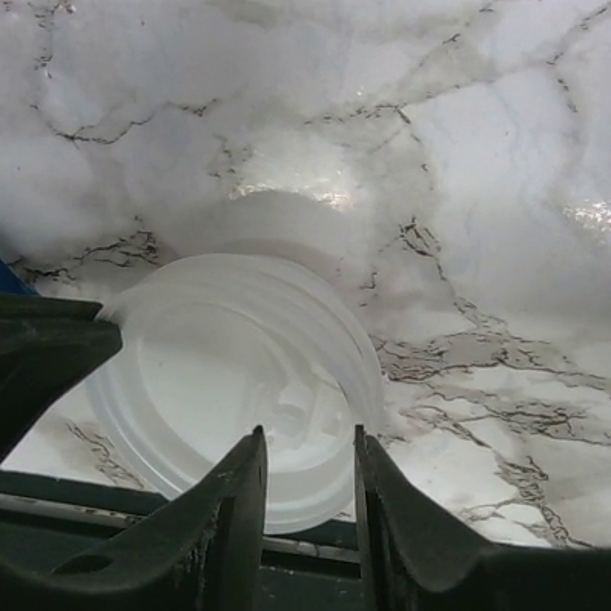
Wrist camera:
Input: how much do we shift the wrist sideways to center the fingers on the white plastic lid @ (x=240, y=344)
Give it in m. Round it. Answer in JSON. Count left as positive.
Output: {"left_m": 0.02}
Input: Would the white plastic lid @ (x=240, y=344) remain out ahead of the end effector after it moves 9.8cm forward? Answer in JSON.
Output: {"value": false}
